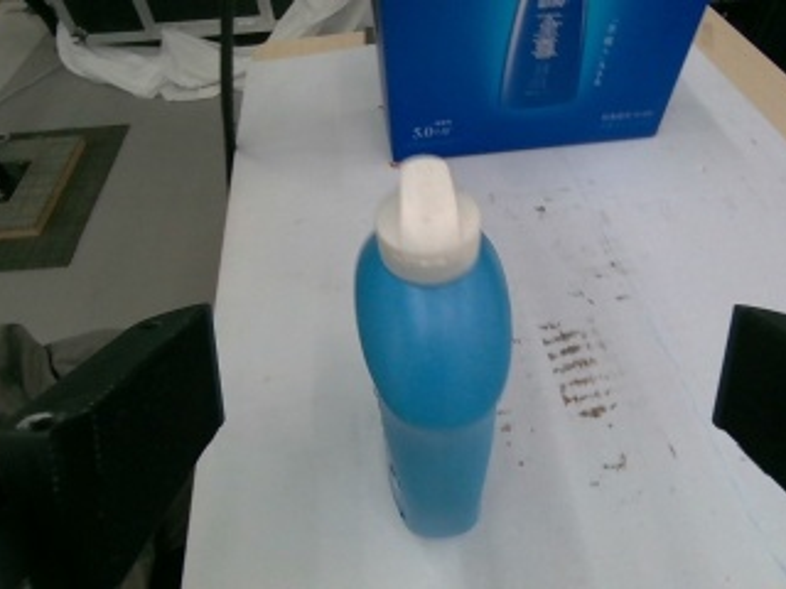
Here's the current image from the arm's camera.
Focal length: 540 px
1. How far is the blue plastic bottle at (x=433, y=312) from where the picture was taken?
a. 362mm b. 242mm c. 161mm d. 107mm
c
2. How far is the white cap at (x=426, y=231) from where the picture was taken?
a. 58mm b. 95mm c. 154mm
c
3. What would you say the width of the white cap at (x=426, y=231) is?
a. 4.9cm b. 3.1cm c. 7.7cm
b
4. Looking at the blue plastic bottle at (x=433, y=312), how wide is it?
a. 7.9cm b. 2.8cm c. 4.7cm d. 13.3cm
c
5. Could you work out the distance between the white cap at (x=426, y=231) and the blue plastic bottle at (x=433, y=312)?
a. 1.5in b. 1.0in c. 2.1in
b
